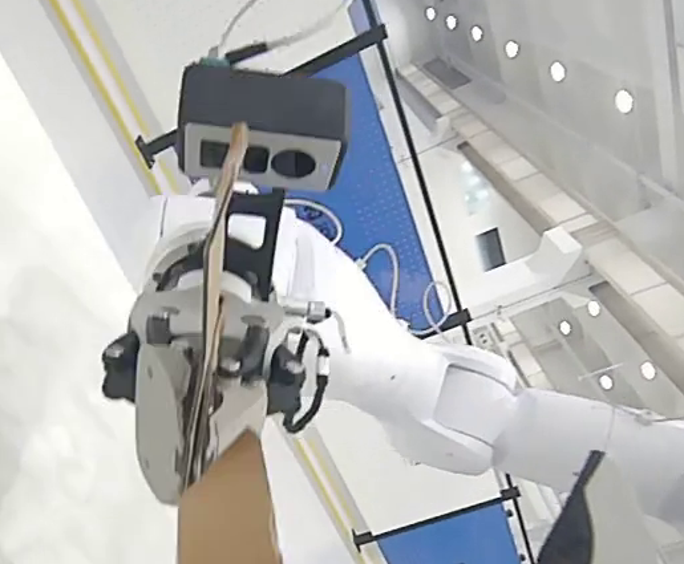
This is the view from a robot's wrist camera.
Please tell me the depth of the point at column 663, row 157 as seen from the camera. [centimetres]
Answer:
578.3 cm.
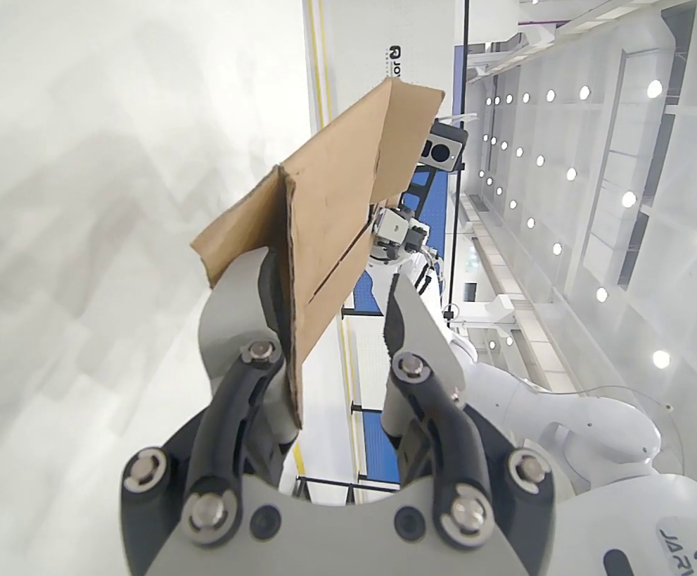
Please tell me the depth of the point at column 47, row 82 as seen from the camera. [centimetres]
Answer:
15.5 cm.
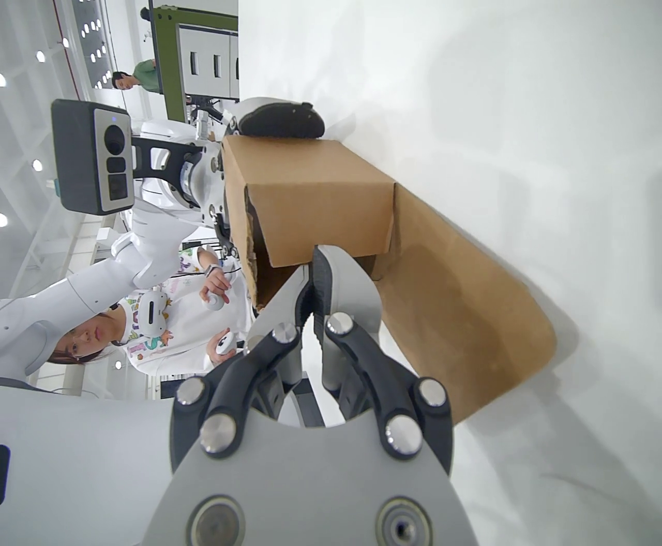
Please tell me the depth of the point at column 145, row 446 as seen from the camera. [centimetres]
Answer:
35.0 cm.
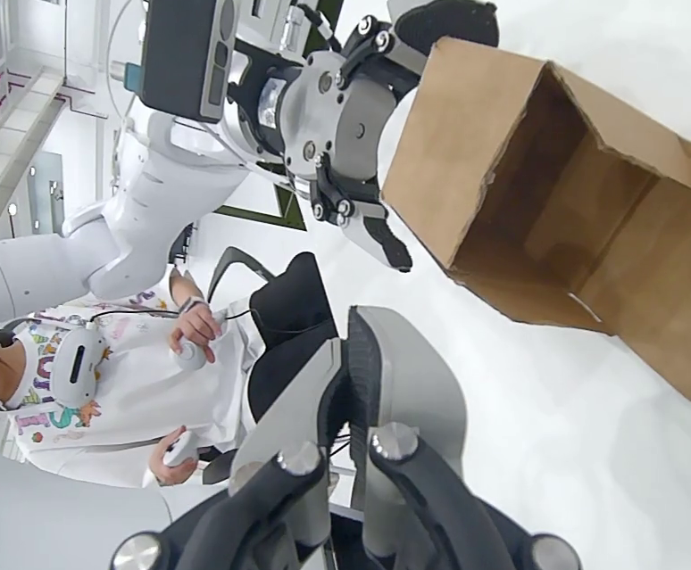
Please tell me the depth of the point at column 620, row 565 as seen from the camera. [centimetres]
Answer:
16.3 cm.
